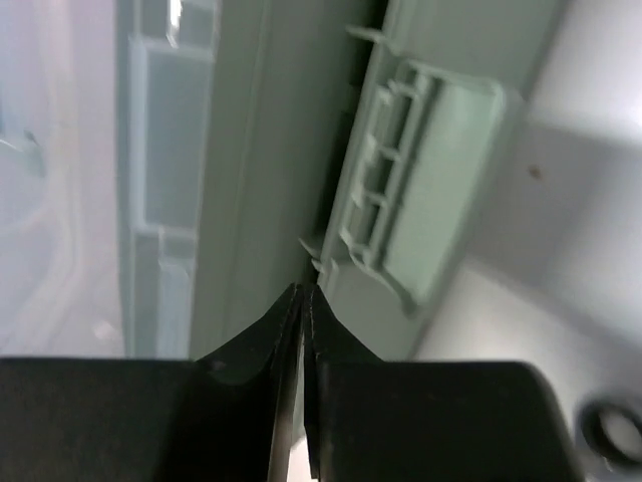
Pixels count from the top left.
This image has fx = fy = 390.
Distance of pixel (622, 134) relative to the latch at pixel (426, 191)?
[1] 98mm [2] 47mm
1
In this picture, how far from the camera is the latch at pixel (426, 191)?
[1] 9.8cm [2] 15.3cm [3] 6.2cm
2
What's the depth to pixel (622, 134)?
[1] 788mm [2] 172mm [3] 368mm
2
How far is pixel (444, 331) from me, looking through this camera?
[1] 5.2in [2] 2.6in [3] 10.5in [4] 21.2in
3
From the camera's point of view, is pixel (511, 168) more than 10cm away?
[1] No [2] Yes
2
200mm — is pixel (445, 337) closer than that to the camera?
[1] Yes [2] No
2
